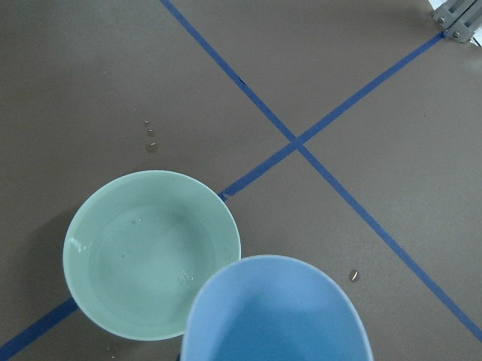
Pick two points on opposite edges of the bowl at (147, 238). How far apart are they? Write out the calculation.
Actual size ~ 11.6 cm
Edges: (93, 320), (198, 181)
Size in the image = sqrt((198 - 93)**2 + (320 - 181)**2) = 174 px
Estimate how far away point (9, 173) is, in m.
0.280
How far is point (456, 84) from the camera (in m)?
0.494
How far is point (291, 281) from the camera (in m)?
0.156
